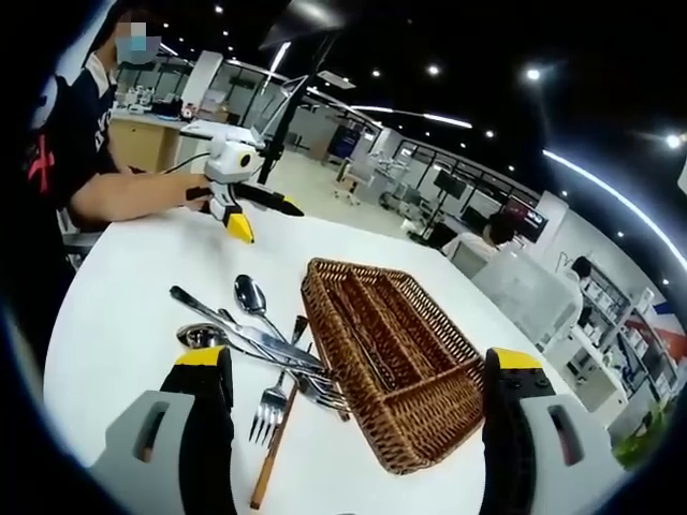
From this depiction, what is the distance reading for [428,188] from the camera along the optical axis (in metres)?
5.394

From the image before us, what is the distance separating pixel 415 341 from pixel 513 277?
0.809m

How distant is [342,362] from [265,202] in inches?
11.50

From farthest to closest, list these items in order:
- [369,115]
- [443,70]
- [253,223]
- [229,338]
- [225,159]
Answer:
[369,115] → [443,70] → [253,223] → [225,159] → [229,338]

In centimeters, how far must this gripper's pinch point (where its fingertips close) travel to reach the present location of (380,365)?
20.6

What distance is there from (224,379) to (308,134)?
242.47 inches

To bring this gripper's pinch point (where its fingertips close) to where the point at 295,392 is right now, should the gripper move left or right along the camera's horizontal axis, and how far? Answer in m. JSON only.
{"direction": "left", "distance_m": 0.079}

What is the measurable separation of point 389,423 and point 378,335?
0.159m

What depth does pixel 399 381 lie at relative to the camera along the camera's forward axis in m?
0.272

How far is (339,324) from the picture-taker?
0.274 m

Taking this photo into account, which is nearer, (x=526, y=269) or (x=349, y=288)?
(x=349, y=288)

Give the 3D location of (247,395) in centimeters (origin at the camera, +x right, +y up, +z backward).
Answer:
(-11.4, -15.4, -18.2)

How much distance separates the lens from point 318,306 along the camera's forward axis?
32.2 centimetres

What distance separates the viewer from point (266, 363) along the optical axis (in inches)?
9.04

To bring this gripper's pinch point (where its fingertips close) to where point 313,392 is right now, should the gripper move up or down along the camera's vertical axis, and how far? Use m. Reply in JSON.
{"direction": "down", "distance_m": 0.108}

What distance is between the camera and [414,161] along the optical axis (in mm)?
5558

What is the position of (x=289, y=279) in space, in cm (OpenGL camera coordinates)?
(-11.8, -5.4, -39.0)

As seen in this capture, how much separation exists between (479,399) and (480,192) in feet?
18.028

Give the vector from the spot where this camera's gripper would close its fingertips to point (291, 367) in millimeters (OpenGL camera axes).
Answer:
(-86, -83, -104)

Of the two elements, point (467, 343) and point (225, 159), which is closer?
point (225, 159)

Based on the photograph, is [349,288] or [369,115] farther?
[369,115]

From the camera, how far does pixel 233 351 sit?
0.219 m

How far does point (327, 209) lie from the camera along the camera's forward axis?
11.136 ft

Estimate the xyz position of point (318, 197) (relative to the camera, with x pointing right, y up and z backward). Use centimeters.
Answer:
(-61.7, 84.6, -365.8)

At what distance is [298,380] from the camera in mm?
226

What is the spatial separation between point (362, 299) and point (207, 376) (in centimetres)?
32.0

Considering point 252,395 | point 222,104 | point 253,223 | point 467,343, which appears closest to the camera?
point 252,395
